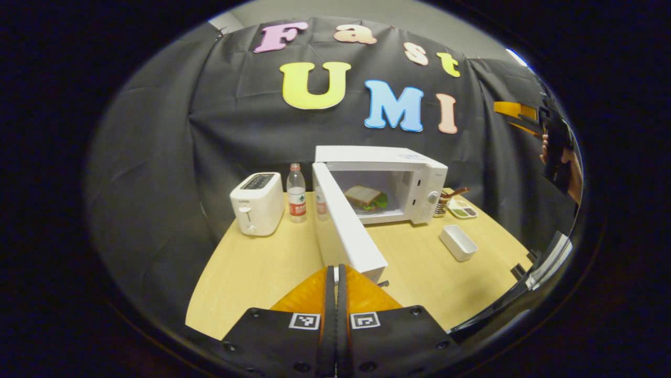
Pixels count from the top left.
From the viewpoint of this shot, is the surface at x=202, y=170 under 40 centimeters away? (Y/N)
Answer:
N
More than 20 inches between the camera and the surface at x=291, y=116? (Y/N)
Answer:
Y
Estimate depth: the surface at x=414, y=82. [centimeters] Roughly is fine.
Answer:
69 centimeters
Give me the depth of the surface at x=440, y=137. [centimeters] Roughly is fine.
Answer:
86 centimeters
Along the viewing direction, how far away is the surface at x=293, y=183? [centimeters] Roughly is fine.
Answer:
56 centimeters
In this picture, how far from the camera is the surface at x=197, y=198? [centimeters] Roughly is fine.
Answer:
65 centimeters
